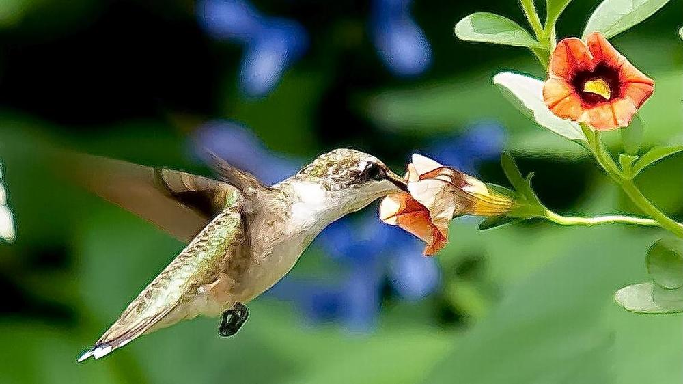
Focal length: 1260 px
Input: How long is the hummingbird at column 226, row 231?
Output: About 8.0 cm.
Input: From this vantage point, how far off is the hummingbird at column 226, row 231?
Output: 27.6 cm from the camera.
